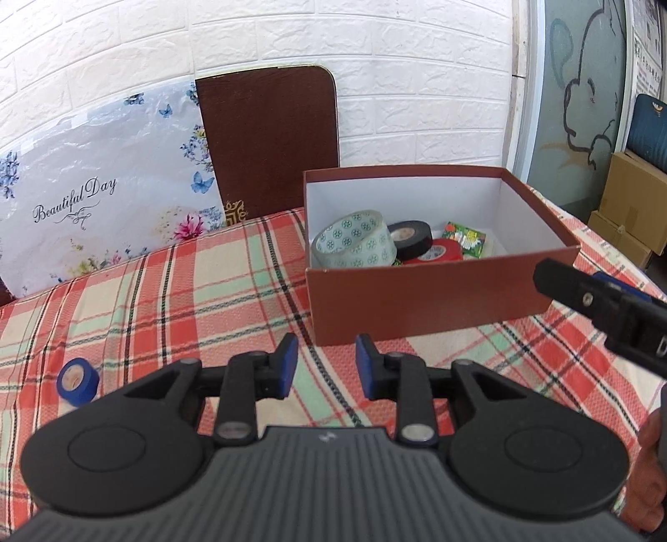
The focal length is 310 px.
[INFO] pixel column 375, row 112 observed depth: 19 inches.
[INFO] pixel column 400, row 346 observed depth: 11 inches.
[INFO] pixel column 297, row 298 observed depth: 14 inches.
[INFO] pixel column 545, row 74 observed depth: 20 inches.
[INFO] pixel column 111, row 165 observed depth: 14 inches.
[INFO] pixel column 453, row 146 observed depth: 23 inches.
